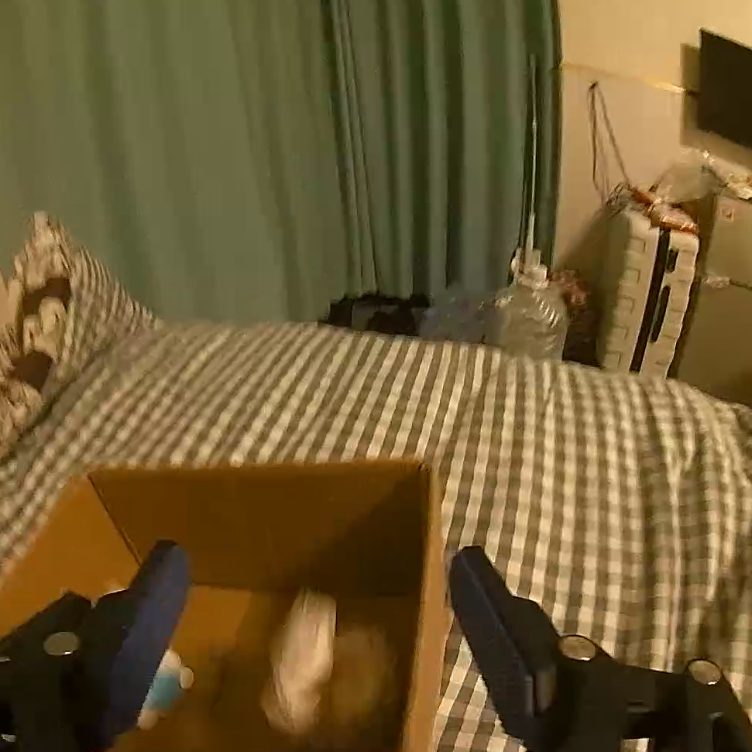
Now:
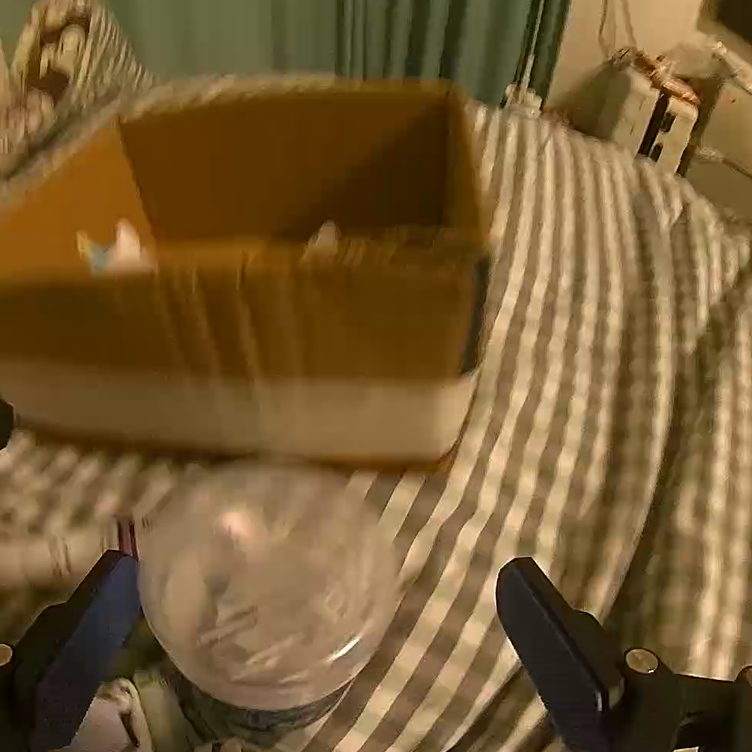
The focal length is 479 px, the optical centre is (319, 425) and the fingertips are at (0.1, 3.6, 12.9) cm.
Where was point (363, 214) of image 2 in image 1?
[343, 581]
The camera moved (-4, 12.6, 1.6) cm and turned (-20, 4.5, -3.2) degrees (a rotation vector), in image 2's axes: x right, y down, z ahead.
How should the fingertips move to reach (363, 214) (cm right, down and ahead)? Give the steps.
In image 1: (343, 581)
Lens distortion: too large to triangulate
Depth by eye ≈ 28.2 cm
Right of the camera ≈ 2.8 cm
Down from the camera ≈ -13.4 cm
Offset = (right, down, depth) - fingertips = (2.8, -13.4, 28.2) - (0.1, 3.6, 12.9) = (2.7, -17.0, 15.3) cm
Between the fingers? no
